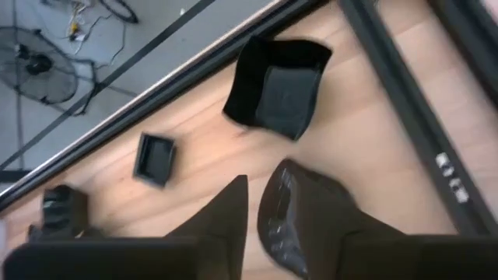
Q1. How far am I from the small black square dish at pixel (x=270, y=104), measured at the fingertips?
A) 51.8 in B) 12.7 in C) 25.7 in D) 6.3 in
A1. D)

